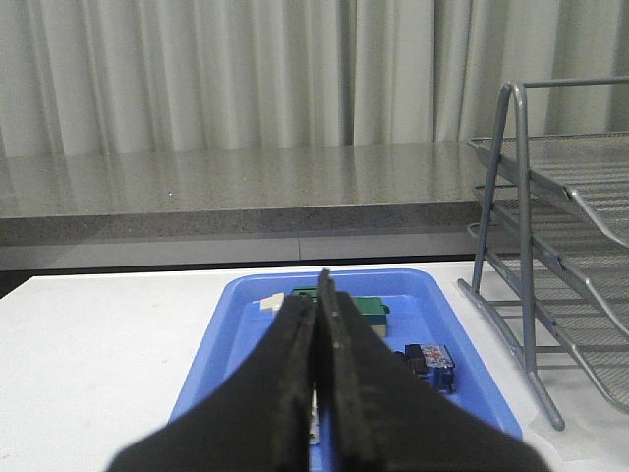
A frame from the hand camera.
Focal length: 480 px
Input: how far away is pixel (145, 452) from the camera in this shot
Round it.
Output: 6 centimeters
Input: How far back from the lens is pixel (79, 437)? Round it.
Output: 41 centimeters
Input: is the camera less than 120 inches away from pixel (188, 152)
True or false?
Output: true
